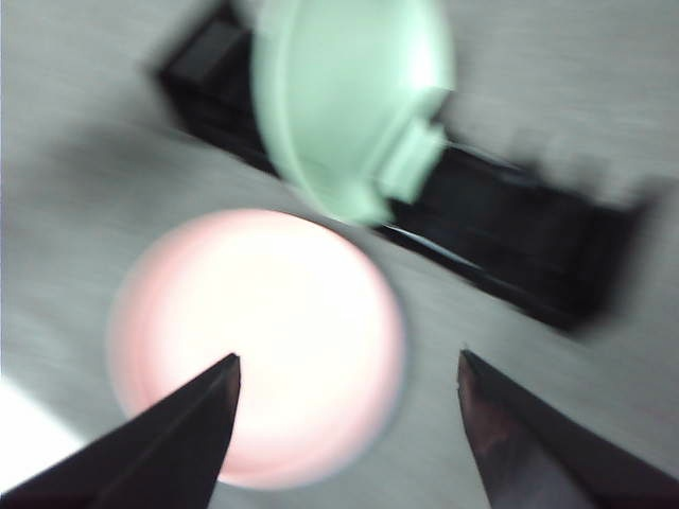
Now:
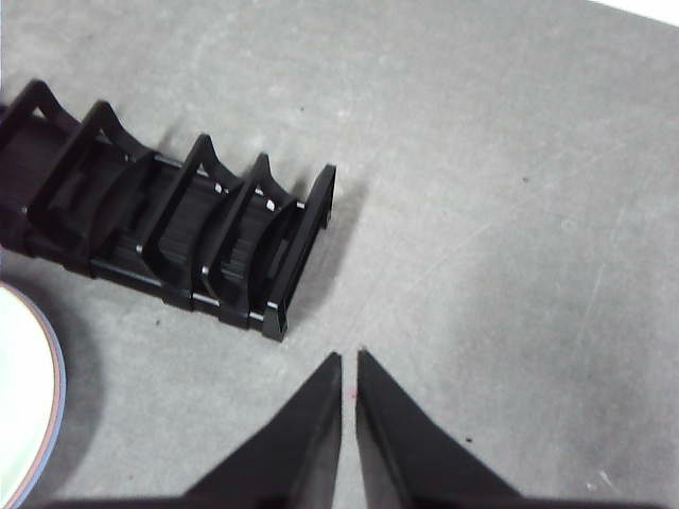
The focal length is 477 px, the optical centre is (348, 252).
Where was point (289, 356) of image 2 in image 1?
[588, 359]
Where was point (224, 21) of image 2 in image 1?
[527, 17]
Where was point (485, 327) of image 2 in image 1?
out of view
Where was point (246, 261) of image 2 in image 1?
[560, 259]
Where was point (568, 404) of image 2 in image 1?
out of view
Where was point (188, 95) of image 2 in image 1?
[491, 89]
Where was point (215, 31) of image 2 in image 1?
[519, 26]
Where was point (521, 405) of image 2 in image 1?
out of view
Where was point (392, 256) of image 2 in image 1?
out of view
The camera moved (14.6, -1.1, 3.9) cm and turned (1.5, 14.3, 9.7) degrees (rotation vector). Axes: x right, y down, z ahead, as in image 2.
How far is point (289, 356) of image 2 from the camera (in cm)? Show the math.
Match in image 1: (588, 359)
Lens distortion: small
Without the rotation = (588, 359) rotated by (-1.5, -14.3, -9.7) degrees = (468, 333)
Disparity in x = 468 − 289 = 179 px
Pixels from centre = 468 − 348 = 120 px
Depth = (focal length × move right − pixels from centre × move ahead) / disparity = (477 × 14.6 − 120 × 3.9) / 179 = (6964.2 − 468) / 179 = 6496.2 / 179 = 36.3 cm
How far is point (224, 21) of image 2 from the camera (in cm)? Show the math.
Match in image 1: (527, 17)
Lens distortion: small
Without the rotation = (527, 17) rotated by (-1.5, -14.3, -9.7) degrees = (362, 28)
Disparity in x = 362 − 224 = 138 px
Pixels from centre = 362 − 348 = 14 px
Depth = (focal length × move right − pixels from centre × move ahead) / disparity = (477 × 14.6 − 14 × 3.9) / 138 = (6964.2 − 54.6) / 138 = 6909.6 / 138 = 50.1 cm
